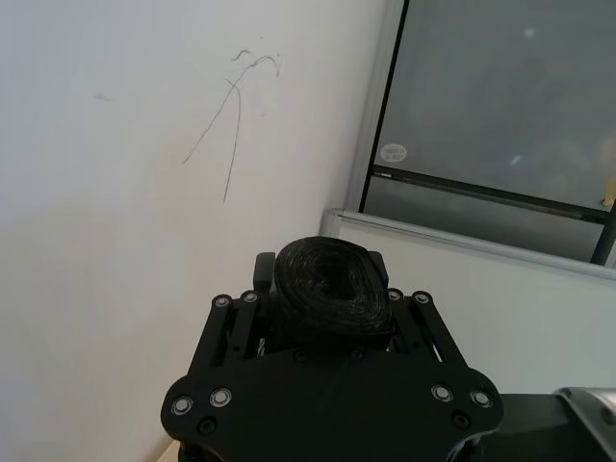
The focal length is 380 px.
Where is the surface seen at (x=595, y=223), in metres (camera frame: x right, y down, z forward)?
(0.829, -0.025, 1.078)

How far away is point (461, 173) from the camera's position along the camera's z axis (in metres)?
1.105

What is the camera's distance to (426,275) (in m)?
0.932

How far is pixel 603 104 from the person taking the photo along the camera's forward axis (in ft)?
3.277

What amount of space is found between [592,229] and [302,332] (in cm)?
125.8

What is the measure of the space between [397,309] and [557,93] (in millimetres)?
1149

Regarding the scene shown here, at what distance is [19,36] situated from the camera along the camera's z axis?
160mm

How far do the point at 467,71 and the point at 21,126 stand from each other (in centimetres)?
111.5

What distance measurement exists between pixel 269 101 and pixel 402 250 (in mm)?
603

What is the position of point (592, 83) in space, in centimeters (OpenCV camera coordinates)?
(75.6, -39.6, 99.4)

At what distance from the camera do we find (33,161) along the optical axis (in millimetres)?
181

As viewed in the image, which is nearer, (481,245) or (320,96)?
(320,96)

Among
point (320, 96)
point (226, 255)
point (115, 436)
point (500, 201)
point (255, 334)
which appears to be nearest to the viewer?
point (255, 334)

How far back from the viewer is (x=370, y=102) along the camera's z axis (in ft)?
3.418

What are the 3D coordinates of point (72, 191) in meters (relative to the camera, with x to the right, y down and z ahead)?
(-0.130, -0.023, 0.209)

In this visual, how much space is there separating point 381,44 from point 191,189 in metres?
0.862

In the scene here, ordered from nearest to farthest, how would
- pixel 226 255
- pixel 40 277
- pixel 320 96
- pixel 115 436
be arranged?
pixel 40 277 → pixel 115 436 → pixel 226 255 → pixel 320 96

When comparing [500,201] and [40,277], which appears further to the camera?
[500,201]

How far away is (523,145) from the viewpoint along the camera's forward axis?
1057 mm

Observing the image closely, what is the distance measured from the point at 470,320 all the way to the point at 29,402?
0.917 metres

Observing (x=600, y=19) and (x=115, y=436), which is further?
(x=600, y=19)

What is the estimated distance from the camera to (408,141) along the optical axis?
1109 millimetres

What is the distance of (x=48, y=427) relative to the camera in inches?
9.35
